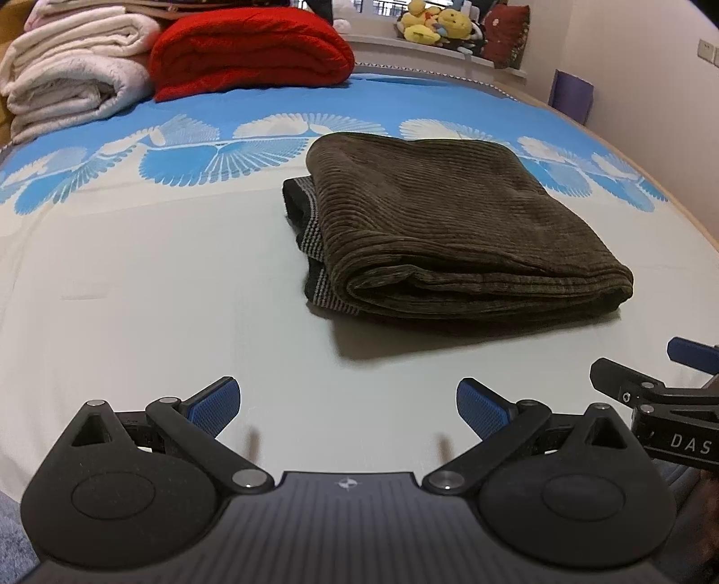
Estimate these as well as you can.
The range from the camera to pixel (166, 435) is 0.073 m.
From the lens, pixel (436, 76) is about 1.158 m away.
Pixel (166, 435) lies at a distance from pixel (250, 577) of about 0.051 m.
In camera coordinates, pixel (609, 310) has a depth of 0.269 m.
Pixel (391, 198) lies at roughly 0.258 m from the camera.
